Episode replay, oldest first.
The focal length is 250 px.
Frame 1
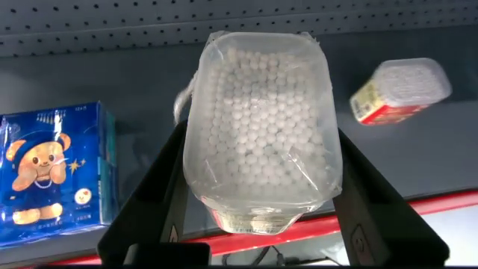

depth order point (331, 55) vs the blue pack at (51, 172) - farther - Point (331, 55)
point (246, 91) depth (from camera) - 0.114 m
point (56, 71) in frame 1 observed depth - 0.370 m
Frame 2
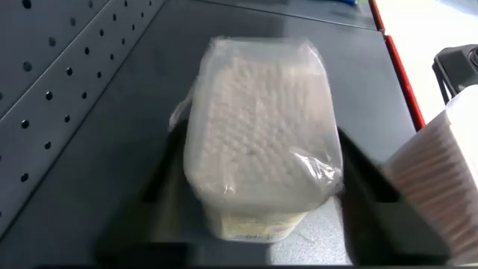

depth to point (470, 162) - 0.116 m
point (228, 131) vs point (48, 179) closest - Point (228, 131)
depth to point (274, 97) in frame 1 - 0.113 m
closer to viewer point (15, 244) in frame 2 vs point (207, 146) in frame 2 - Point (207, 146) in frame 2
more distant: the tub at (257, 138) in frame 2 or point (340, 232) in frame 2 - Point (340, 232) in frame 2
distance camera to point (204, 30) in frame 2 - 0.298 m
